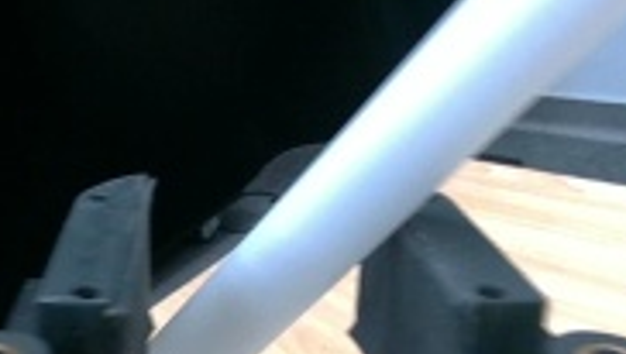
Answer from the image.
[request] How far is the spot at pixel (159, 87) from where the picture was taken, in m? Format: JSON
[reply] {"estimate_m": 1.487}
[request] Tell me the distance between the camera and the spot at pixel (476, 166). Use m. Format: JSON
[reply] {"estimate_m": 0.650}
[request] In the actual world, the rod located at (448, 101) is how far from the spot at pixel (476, 166), in m? Format: JSON
[reply] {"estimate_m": 0.580}
[request] does the rod located at (448, 101) exceed 0.2 meters in distance from the camera
Format: JSON
[reply] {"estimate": false}
[request] If I drew a straight line from the spot at pixel (624, 94) to the spot at pixel (159, 87), how long would it be, in m? Format: JSON
[reply] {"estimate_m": 1.003}
[request] Along the viewing direction, how far away is the spot at pixel (98, 225), in m? Format: JSON
[reply] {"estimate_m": 0.088}
[request] I'd like the distance from the camera to the spot at pixel (624, 94). Use m. Format: JSON
[reply] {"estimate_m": 1.738}
[request] Range to the spot at pixel (441, 228), in m? Format: JSON
[reply] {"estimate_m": 0.092}
